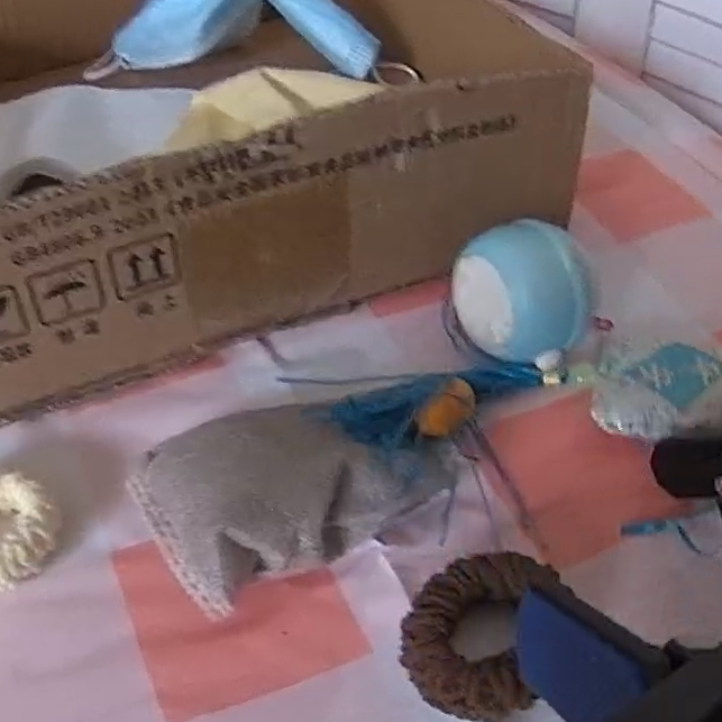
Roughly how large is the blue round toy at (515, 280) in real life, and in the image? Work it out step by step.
Actual span ~ 4.5 cm
Edge pixels: (484, 233), (562, 352)
Apparent span = sqrt((562 - 484)**2 + (352 - 233)**2) = 142 px
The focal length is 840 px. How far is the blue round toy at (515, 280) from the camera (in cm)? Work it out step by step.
Distance from the camera = focal length * actual span / apparent span = 840 * 4.5 / 142 = 26.6 cm
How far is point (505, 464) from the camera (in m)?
0.24
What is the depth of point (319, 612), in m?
0.22
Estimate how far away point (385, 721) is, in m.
0.19
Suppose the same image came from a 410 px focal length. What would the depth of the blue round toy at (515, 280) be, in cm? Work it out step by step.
Distance from the camera = focal length * actual span / apparent span = 410 * 4.5 / 142 = 13.0 cm
